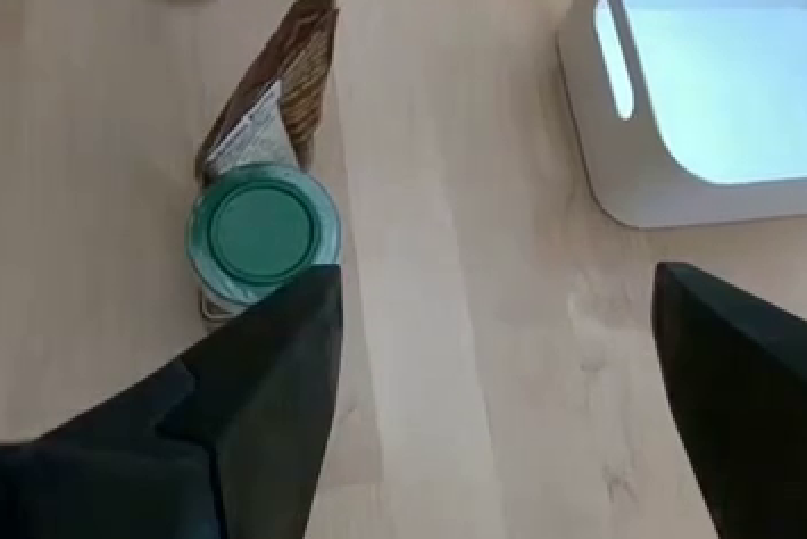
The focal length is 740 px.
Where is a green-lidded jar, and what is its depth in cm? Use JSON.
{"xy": [267, 217], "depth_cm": 21.7}
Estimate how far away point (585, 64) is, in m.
0.351
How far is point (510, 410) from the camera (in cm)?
31.4
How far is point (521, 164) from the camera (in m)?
0.360
